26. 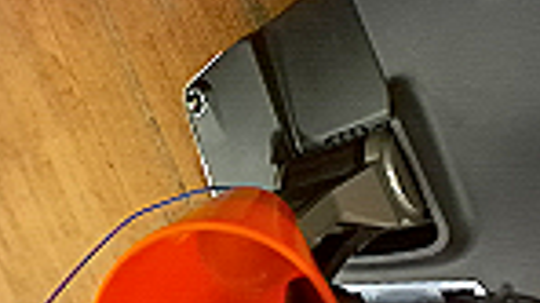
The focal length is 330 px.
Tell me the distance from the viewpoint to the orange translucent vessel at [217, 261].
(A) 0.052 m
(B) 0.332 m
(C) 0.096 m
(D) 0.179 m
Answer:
(D)
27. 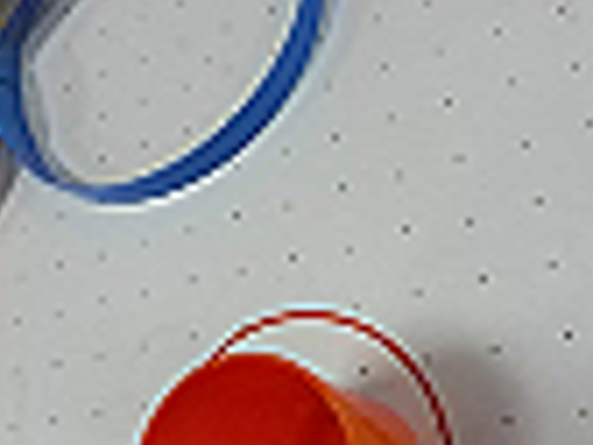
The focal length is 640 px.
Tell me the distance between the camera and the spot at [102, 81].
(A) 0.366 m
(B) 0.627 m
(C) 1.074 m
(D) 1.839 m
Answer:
(A)
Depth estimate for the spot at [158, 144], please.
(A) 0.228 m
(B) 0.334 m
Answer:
(B)
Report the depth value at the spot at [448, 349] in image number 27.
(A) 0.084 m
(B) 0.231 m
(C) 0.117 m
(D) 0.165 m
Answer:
(B)
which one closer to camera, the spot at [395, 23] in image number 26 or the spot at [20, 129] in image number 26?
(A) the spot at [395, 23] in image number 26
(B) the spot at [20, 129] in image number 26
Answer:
(A)
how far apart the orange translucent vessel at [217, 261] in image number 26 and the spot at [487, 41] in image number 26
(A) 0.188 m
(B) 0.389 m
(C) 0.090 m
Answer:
(B)
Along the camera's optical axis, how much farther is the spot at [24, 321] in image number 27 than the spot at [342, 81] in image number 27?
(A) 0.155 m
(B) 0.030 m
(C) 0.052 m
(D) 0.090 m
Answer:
(C)
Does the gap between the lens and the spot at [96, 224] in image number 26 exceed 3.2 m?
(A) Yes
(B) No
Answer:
(B)
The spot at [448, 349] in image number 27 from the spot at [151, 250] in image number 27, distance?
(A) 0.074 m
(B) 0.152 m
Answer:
(B)
